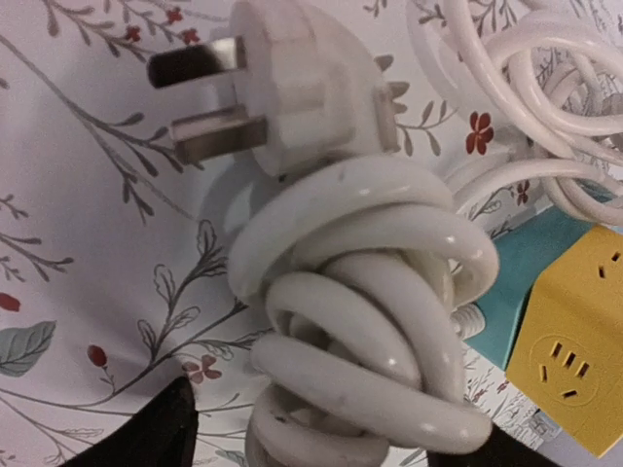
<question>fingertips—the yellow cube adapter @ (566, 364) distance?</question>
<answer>The yellow cube adapter @ (566, 364) sits 88 millimeters from the gripper's fingertips.</answer>
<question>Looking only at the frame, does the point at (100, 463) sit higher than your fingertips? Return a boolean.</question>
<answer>False.</answer>
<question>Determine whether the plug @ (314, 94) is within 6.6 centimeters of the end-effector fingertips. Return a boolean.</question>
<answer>False</answer>
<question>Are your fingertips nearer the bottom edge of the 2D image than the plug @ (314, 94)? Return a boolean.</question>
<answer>True.</answer>
